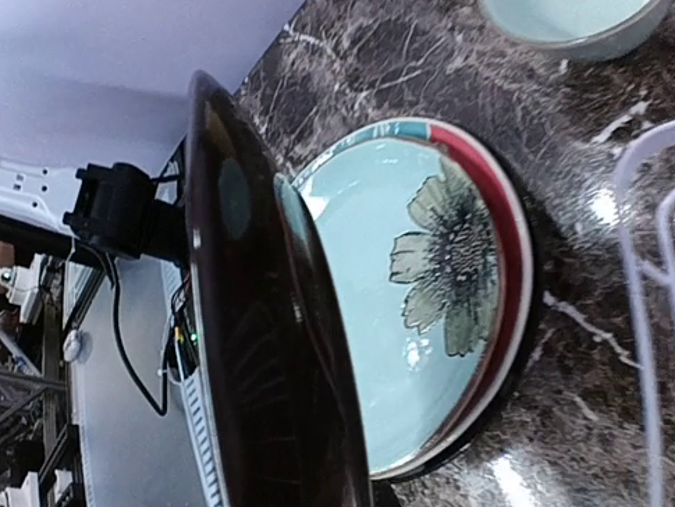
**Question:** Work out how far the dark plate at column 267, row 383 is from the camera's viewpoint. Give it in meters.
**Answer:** 0.069 m, roughly.

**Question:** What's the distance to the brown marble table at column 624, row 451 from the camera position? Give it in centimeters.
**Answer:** Maybe 18.4 cm.

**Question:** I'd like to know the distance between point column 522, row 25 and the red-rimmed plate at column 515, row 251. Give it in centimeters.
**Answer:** Roughly 12.7 cm in a straight line.

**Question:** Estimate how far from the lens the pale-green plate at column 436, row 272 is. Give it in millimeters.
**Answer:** 240 mm or so.

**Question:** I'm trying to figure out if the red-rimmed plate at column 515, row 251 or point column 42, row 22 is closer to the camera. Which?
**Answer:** The closer one is the red-rimmed plate at column 515, row 251.

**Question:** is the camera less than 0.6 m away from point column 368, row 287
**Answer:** Yep

